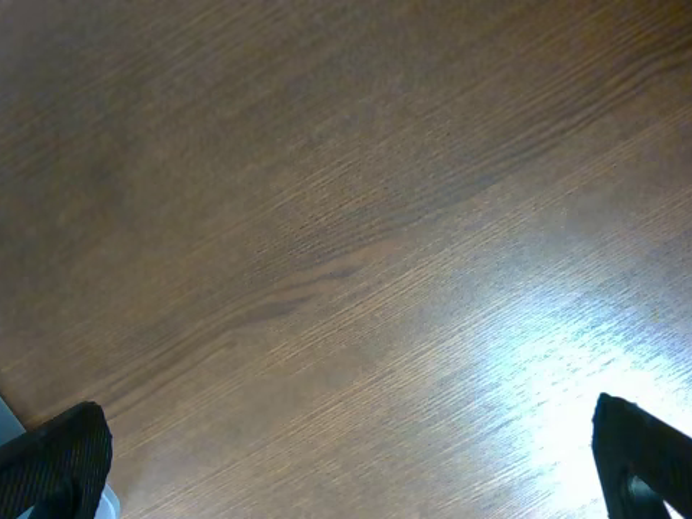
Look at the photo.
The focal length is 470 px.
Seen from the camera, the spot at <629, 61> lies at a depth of 0.326 m.
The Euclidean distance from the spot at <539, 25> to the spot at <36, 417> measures 0.444 m.
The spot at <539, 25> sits 0.322 m from the camera.
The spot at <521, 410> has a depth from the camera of 0.336 m.
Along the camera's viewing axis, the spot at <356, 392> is 0.330 m out.
